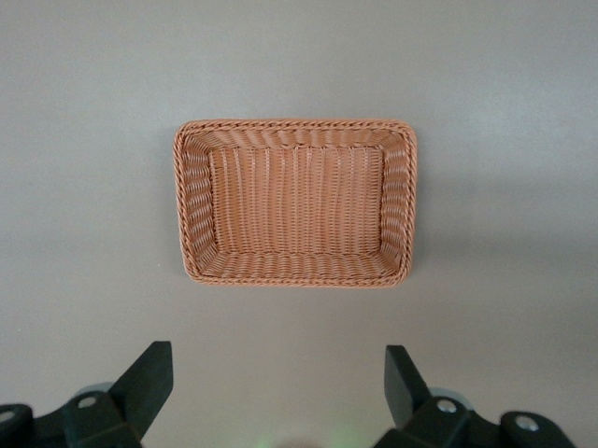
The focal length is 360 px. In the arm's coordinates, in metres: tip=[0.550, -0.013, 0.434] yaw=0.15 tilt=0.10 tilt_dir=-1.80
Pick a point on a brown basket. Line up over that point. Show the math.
Brown basket: at (304, 203)
Where the gripper would land: (305, 217)
Offset right in the picture ≈ -0.002 m
Offset up in the picture ≈ 0.024 m
Picture right, in the arm's axes = (cos(yaw), sin(yaw)) = (cos(0.15), sin(0.15)) = (0.989, 0.149)
Picture up, in the arm's axes = (-sin(yaw), cos(yaw)) = (-0.149, 0.989)
Move = offset right · picture right + offset up · picture up = -0.002 · (0.989, 0.149) + 0.024 · (-0.149, 0.989) = (-0.006, 0.023) m
Goal = tip + move = (0.550, -0.013) + (-0.006, 0.023) = (0.544, 0.010) m
Distance to move = √((-0.006)² + 0.023²) = 0.024 m
Lined up to begin with (within 0.02 m)? 0.024 ≥ 0.02, so no
